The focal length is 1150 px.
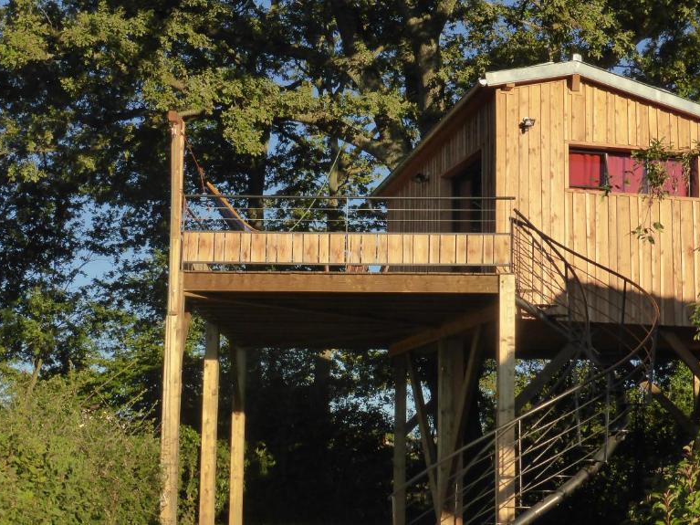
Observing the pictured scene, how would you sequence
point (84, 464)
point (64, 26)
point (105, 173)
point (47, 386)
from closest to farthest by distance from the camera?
1. point (84, 464)
2. point (47, 386)
3. point (64, 26)
4. point (105, 173)

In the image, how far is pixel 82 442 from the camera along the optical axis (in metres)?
14.1

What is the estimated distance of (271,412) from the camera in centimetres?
2611

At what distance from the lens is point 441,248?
1400cm

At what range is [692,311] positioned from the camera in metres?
15.3

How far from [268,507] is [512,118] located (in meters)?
12.7

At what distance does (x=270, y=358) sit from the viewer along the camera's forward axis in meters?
29.8

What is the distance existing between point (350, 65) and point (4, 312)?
33.4 ft

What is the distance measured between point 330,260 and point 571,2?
36.5 feet

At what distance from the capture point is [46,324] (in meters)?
28.1

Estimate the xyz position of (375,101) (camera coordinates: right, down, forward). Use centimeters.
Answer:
(53, -331, 2357)

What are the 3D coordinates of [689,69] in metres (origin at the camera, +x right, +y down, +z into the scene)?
(7.61, -4.32, 25.48)

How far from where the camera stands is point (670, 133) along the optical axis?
1597cm

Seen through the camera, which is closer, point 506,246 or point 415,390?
point 506,246

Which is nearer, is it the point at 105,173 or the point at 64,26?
the point at 64,26

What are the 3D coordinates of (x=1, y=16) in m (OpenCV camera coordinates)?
(-7.37, -5.19, 24.44)

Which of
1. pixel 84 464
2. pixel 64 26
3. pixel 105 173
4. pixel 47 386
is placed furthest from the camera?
pixel 105 173

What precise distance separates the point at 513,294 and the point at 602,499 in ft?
29.9

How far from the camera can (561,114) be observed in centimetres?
1566

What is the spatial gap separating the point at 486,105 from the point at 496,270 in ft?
8.83

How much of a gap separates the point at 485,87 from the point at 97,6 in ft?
41.5

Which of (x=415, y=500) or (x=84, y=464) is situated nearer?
(x=84, y=464)

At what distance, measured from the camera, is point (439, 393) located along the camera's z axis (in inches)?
689
